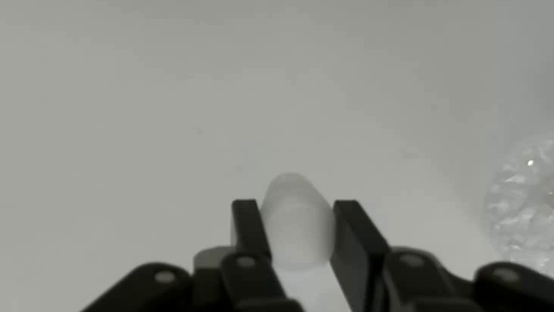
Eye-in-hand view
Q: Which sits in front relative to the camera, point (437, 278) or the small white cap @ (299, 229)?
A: point (437, 278)
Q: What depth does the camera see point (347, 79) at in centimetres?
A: 24.2 centimetres
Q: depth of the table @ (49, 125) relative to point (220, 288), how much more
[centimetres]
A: 12.6 centimetres
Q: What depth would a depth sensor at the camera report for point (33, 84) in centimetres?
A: 24.2 centimetres
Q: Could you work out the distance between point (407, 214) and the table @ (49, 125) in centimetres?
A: 16.7 centimetres
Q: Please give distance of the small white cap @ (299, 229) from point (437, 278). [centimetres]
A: 4.9 centimetres
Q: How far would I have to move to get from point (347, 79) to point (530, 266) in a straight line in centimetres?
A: 11.7 centimetres
